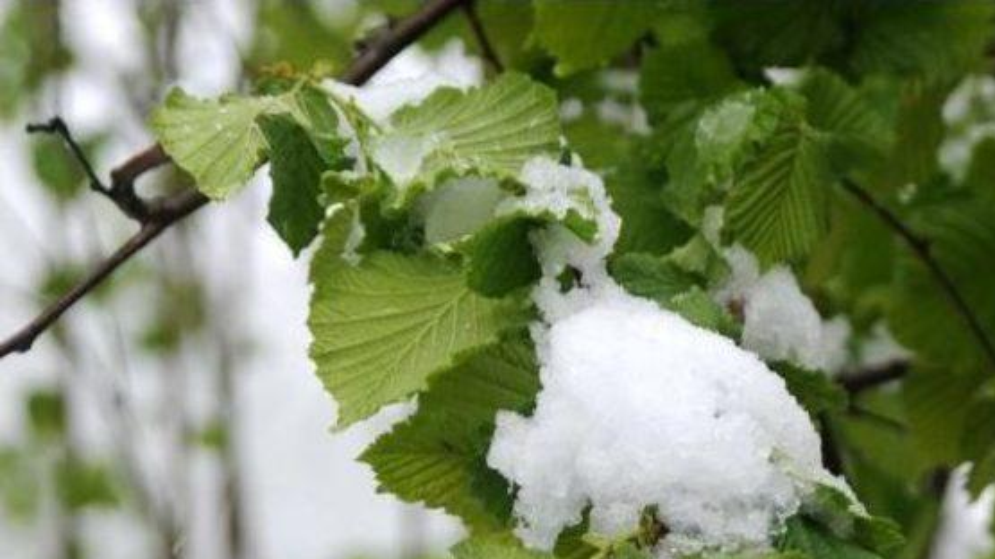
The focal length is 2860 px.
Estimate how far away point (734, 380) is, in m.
0.708
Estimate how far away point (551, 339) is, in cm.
72.1
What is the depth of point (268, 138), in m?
0.737
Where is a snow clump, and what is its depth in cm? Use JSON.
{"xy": [657, 432], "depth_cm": 68.7}
